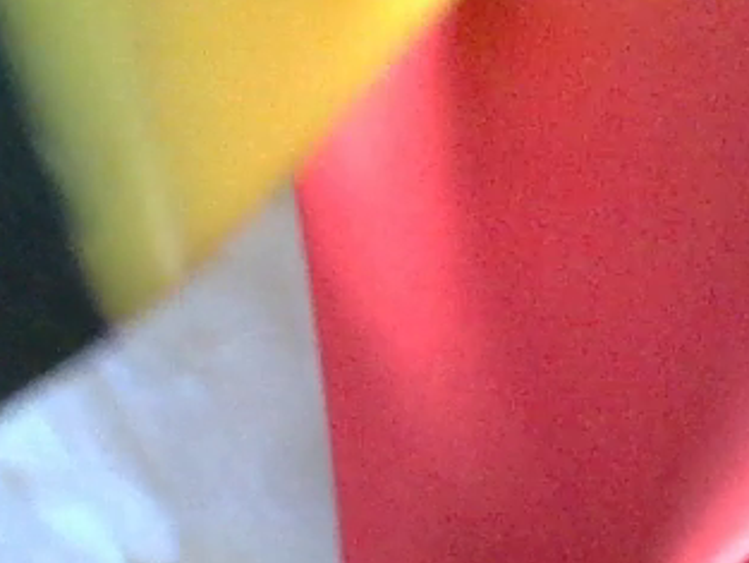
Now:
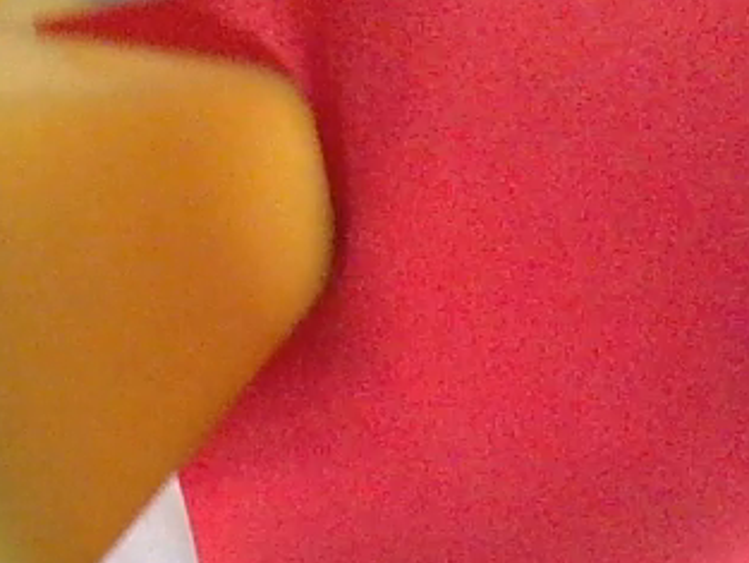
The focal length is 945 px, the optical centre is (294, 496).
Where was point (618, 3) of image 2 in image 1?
out of view
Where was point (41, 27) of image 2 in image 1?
out of view
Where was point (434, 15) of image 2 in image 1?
out of view
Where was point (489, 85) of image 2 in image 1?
out of view
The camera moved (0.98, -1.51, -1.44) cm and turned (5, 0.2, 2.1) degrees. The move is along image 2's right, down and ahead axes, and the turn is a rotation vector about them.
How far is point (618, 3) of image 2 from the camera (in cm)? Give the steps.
In image 1: out of view, so can't triangulate
Depth by eye ≈ 5.4 cm
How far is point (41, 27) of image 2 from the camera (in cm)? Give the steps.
In image 1: out of view, so can't triangulate
Depth by eye ≈ 6.2 cm
